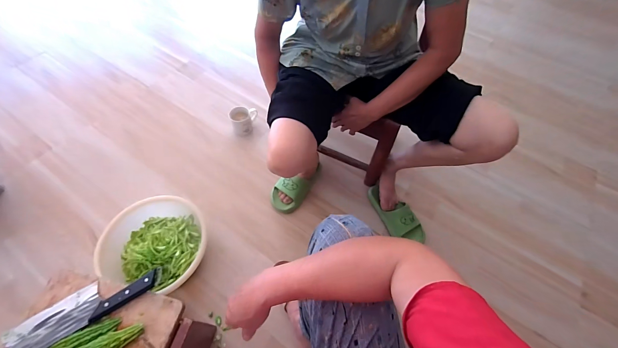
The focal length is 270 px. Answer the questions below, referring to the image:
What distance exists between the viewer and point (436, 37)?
59.5cm

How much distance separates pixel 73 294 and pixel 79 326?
0.076 metres

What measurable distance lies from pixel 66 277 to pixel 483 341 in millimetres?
752

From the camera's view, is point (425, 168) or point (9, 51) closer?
point (425, 168)

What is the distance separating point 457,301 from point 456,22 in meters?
0.566

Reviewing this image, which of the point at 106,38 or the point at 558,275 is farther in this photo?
the point at 106,38

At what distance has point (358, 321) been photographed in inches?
16.30

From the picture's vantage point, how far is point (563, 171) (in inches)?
43.46

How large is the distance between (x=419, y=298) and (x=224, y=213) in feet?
2.352

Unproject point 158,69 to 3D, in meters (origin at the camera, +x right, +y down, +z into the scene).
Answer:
(-0.706, -0.488, 1.268)

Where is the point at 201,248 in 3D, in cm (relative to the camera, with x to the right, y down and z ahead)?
(-30.5, 21.3, 77.0)

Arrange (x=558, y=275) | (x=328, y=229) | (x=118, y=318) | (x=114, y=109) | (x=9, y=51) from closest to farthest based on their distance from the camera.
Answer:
(x=328, y=229) → (x=118, y=318) → (x=558, y=275) → (x=114, y=109) → (x=9, y=51)

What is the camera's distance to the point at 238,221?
0.881 metres

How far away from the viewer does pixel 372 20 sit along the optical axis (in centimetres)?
58.1

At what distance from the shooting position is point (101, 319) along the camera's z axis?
0.538 m

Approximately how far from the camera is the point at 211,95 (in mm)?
1193

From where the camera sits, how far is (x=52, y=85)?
1181 millimetres

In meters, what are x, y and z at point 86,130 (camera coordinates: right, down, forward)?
(-0.886, -0.171, 1.076)

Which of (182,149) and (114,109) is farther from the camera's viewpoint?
(114,109)

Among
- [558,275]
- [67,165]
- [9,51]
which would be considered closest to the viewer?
[558,275]

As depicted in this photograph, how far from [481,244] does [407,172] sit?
13.25 inches

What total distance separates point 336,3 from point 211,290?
82.0cm

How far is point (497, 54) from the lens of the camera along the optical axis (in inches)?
59.32
